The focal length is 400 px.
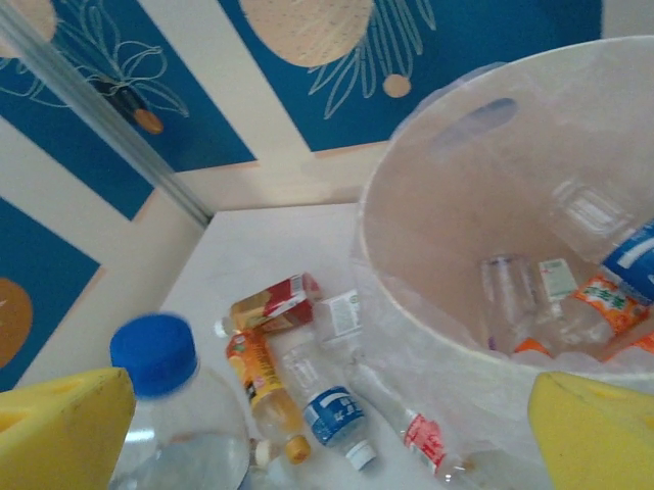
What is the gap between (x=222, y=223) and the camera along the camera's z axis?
92.8 cm

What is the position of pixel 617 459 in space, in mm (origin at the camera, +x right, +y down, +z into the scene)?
(49, 36, 67)

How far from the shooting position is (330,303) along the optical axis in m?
0.576

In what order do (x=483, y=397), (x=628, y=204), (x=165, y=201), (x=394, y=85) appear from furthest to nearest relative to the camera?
(x=165, y=201) → (x=394, y=85) → (x=628, y=204) → (x=483, y=397)

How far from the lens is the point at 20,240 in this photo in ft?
2.227

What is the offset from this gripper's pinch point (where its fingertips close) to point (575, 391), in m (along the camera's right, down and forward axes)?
(0.048, -0.005, -0.015)

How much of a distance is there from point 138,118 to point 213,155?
0.158 meters

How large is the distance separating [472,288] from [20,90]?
788 millimetres

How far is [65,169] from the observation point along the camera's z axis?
74.0 cm

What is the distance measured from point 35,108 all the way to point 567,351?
2.845 feet

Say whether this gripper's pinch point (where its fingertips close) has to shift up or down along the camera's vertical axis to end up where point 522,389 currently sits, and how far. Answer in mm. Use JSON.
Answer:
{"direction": "down", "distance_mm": 31}

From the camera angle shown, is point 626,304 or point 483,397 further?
point 626,304

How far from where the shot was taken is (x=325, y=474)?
0.481 m

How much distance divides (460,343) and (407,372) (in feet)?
0.118

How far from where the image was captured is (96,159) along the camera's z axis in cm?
78.8

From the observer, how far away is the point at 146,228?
0.879 m

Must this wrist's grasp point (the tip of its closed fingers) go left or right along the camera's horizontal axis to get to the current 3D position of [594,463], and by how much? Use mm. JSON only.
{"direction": "right", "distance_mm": 48}

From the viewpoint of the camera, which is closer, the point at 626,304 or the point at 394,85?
the point at 626,304

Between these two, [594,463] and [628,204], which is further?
[628,204]

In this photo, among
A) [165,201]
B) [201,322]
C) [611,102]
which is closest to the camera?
[611,102]

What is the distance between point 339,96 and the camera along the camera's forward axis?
22.89 inches

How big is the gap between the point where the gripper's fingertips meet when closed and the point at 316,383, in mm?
426

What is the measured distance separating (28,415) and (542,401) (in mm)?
103

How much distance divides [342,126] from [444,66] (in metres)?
0.182

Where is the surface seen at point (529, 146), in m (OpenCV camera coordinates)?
(0.185, -0.089, 0.359)

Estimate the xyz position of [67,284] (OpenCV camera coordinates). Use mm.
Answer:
(-479, 73, 742)

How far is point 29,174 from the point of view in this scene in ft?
2.263
